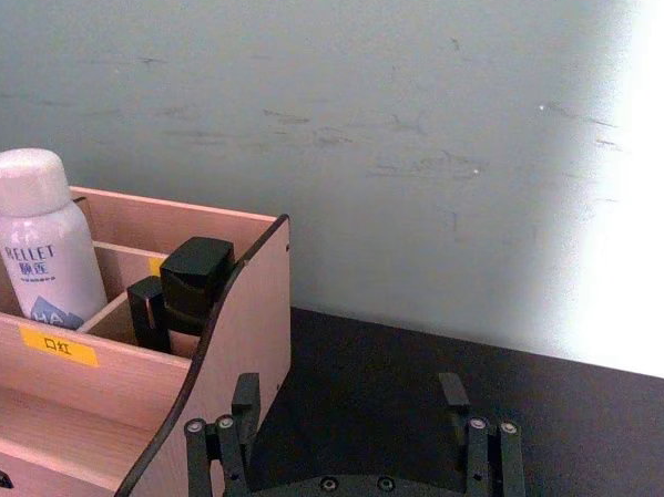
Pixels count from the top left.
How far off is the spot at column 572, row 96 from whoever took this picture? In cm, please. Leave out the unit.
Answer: 30
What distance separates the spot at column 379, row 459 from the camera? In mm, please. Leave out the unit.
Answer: 288
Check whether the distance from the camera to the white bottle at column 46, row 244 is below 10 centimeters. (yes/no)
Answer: no
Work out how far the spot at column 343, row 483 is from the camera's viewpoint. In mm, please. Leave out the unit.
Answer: 108
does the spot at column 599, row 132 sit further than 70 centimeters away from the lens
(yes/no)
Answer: no
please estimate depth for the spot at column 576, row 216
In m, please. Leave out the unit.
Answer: 0.34
